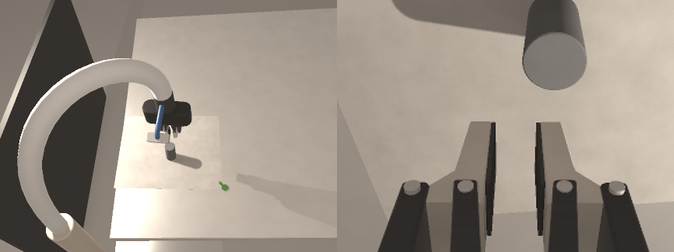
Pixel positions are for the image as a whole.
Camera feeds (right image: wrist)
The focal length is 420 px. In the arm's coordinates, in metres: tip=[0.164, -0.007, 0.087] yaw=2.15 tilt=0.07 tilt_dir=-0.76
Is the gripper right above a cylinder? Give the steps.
Cylinder: at (553, 43)
Spot straight below the gripper: (525, 55)
Error right in the picture ≈ 0.015 m
Error up in the picture ≈ 0.008 m
Picture right, in the arm's axes = (cos(yaw), sin(yaw)) = (cos(2.15), sin(2.15)) = (-0.547, 0.837)
Picture up, in the arm's axes = (-sin(yaw), cos(yaw)) = (-0.837, -0.547)
Move = error right * picture right + error up * picture up = 0.015 * (-0.547, 0.837) + 0.008 * (-0.837, -0.547) = (-0.015, 0.008) m
New position = tip + move = (0.164, -0.007) + (-0.015, 0.008) = (0.149, 0.001) m
Distance to move = sqrt((-0.015)^2 + 0.008^2) = 0.017 m
Lined up (within 0.02 m)? 0.017 < 0.02, so yes
